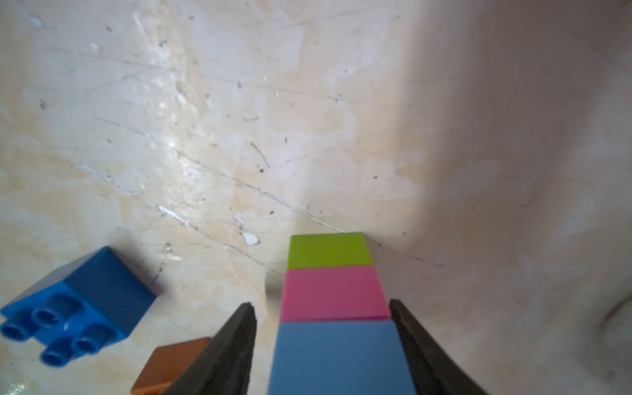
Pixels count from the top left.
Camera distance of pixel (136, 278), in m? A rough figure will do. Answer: 0.10m
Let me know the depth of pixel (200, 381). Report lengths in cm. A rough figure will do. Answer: 6cm
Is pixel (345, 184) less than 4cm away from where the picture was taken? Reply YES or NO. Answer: NO
